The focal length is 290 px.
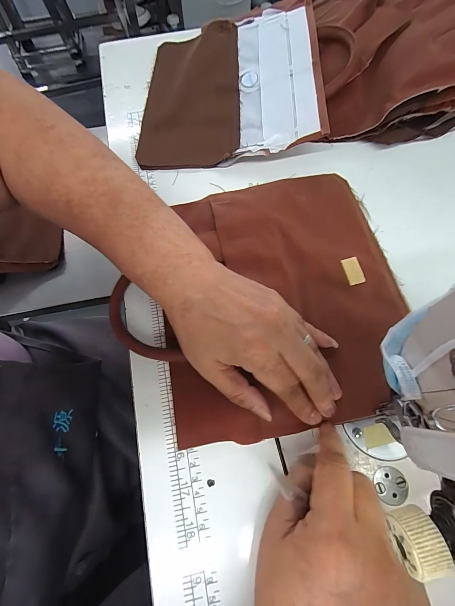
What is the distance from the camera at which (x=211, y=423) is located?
0.23 metres

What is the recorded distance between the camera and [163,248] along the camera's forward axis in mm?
211

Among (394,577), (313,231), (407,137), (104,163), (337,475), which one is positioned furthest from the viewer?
(407,137)

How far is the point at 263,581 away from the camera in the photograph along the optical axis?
0.532ft

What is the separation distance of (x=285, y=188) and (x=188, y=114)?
159mm

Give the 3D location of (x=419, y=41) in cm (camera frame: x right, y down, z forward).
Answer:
(20.6, -28.0, 30.7)

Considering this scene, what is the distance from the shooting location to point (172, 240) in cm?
21.6

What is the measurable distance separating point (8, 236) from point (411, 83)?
68.5 cm

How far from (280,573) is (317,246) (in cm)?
24.8

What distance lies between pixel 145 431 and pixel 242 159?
0.992ft

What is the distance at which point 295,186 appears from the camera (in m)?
0.32

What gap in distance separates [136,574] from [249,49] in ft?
2.12

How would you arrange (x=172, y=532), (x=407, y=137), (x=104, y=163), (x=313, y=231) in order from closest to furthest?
1. (x=172, y=532)
2. (x=104, y=163)
3. (x=313, y=231)
4. (x=407, y=137)

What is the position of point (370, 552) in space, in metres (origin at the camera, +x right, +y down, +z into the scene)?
(0.072, 0.126, 0.144)

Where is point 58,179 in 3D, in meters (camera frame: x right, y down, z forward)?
(-0.128, -0.094, 0.218)

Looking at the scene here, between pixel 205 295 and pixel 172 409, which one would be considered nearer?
pixel 205 295

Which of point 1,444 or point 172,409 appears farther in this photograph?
point 172,409

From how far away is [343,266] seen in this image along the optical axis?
0.28m

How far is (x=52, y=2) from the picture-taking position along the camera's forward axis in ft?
5.18

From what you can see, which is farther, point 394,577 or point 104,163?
point 104,163

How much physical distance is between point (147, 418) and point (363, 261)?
0.24 meters

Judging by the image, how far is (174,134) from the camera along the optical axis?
1.160 ft

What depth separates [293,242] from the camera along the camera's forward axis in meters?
0.28
